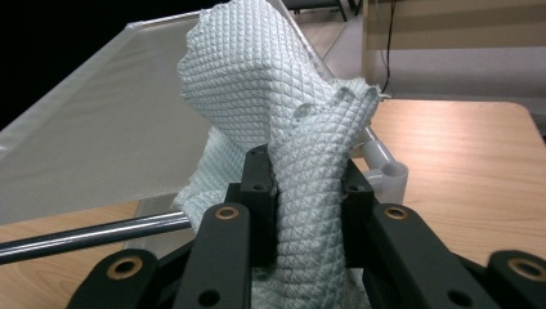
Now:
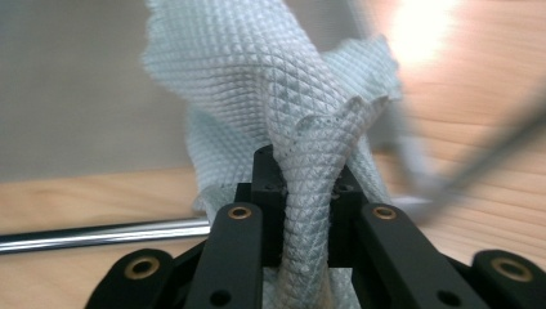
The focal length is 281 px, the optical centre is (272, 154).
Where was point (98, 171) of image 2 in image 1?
out of view
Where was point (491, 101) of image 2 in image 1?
hidden
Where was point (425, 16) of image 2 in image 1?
hidden
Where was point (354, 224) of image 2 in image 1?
on the gripper
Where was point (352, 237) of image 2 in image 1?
on the gripper
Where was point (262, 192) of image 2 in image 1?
on the gripper
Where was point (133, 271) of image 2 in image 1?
on the gripper
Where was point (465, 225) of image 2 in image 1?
out of view
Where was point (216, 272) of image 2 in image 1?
on the gripper
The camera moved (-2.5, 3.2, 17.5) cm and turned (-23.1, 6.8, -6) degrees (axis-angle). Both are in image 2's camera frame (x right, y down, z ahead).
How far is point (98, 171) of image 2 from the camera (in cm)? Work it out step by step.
Match in image 1: out of view, so can't triangulate
Depth ≈ 12.8 cm
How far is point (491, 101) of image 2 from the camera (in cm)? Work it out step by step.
Match in image 1: hidden, so can't triangulate
Depth ≈ 14.3 cm
